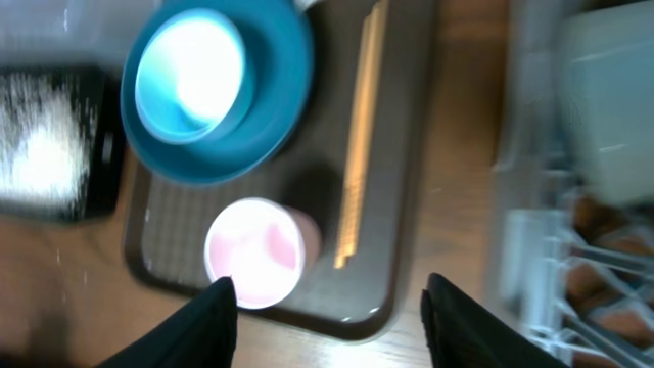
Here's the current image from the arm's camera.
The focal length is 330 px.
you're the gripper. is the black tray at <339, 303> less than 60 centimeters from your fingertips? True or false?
true

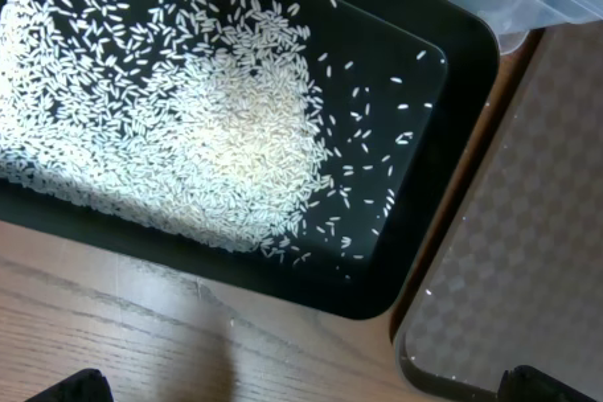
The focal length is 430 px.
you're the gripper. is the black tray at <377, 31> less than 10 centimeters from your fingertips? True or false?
false

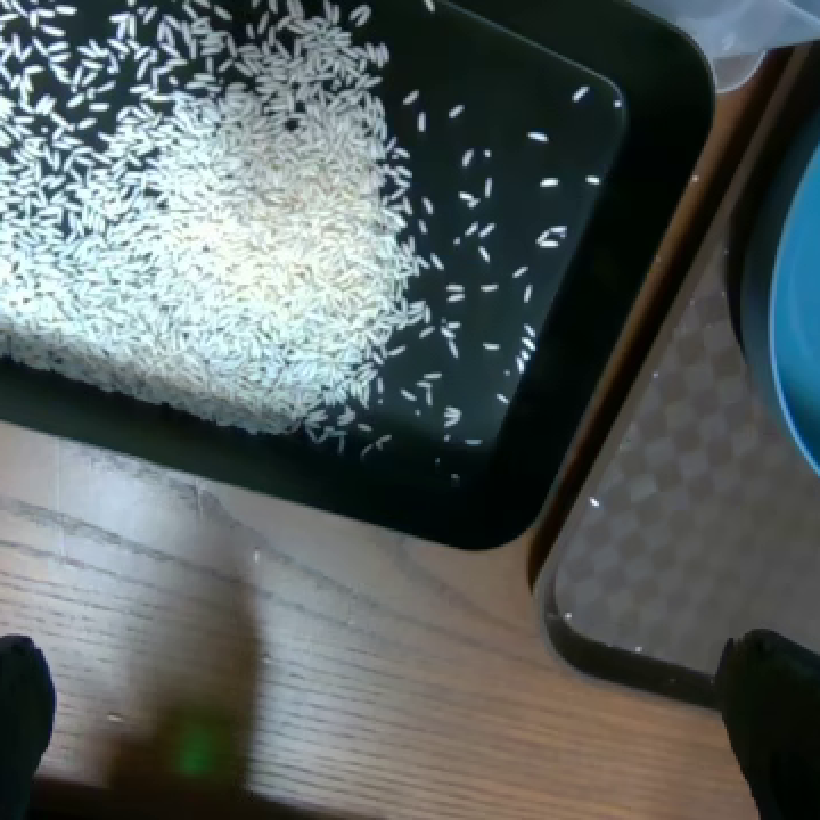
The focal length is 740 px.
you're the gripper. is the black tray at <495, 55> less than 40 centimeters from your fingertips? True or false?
true

